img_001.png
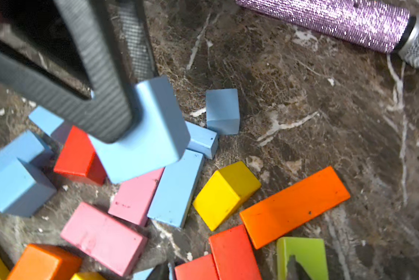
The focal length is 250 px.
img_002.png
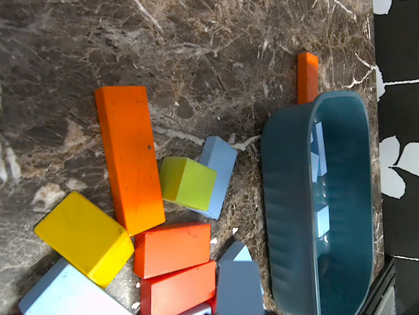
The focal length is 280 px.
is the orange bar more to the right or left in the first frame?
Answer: right
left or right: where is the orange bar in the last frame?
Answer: left
